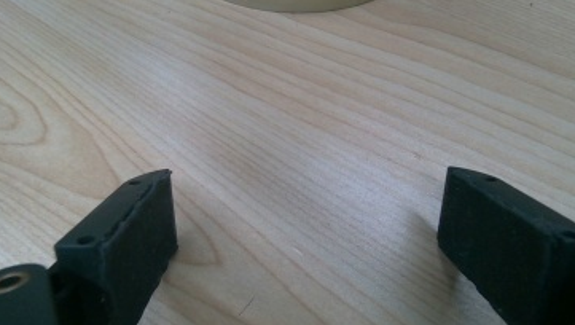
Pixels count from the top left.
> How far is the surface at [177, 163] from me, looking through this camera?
about 0.112 m
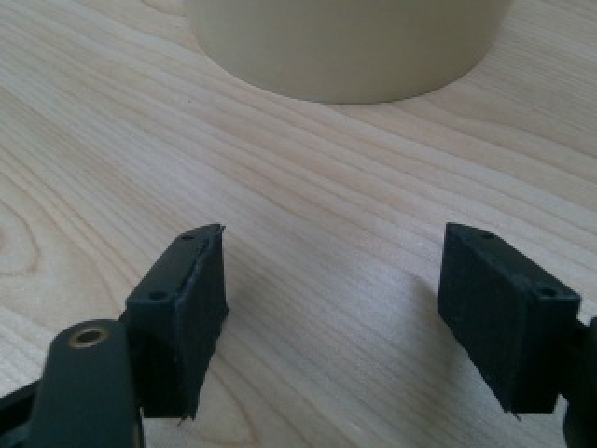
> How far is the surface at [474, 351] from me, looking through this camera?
about 0.076 m
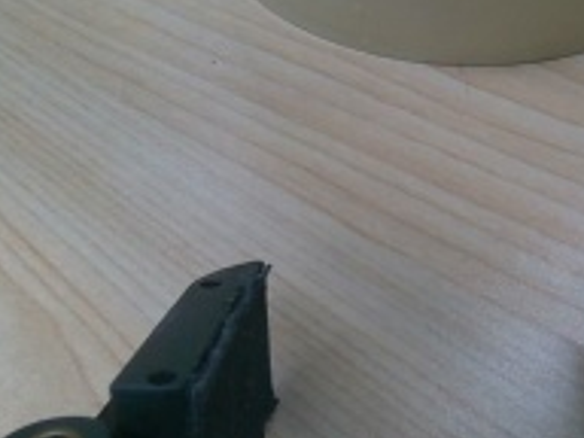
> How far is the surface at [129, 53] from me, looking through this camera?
about 0.157 m
